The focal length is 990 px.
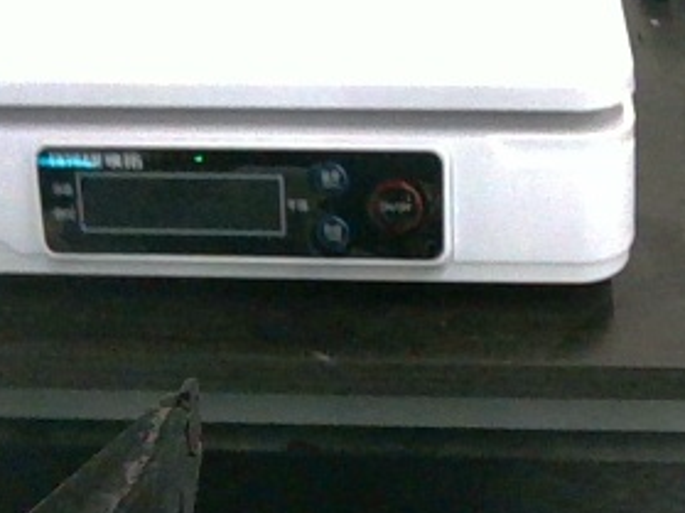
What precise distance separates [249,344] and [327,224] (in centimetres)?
5.2

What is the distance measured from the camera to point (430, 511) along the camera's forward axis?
0.365 meters

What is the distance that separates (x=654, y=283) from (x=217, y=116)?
16.6cm

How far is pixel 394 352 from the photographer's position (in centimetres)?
33.5

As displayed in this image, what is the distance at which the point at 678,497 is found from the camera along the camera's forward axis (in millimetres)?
347

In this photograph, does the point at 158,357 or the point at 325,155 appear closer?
the point at 325,155

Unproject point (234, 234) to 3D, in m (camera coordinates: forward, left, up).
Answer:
(0.331, 0.034, 0.008)

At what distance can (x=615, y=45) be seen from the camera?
31.9 centimetres

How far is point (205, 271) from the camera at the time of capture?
1.121 ft

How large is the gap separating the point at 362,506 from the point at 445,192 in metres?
0.125

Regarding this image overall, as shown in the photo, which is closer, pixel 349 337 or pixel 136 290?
pixel 349 337

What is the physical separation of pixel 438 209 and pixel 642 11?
0.333 meters

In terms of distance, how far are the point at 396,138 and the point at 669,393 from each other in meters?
0.124

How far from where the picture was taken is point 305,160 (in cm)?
31.8

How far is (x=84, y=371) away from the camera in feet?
1.155

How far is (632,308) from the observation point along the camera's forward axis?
34.2cm

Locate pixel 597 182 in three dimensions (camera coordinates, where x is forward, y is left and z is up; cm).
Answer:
(31.0, -8.2, 2.3)

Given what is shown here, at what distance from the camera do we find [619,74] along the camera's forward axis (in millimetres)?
300

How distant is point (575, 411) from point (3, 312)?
202 mm

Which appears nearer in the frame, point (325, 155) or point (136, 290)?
point (325, 155)

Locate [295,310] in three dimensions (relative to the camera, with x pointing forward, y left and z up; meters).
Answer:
(0.356, 0.015, -0.019)
